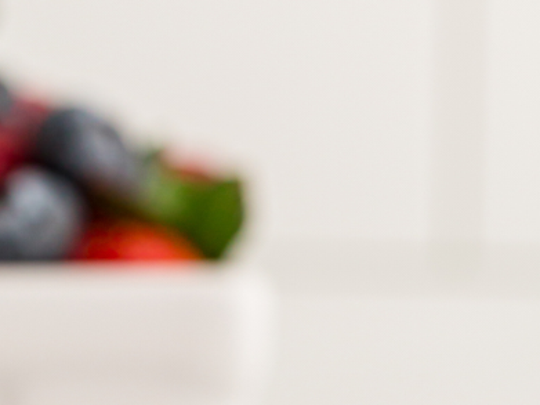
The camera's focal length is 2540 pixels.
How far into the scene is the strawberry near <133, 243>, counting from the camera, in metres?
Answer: 0.38 metres
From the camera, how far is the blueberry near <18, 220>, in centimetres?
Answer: 37 centimetres
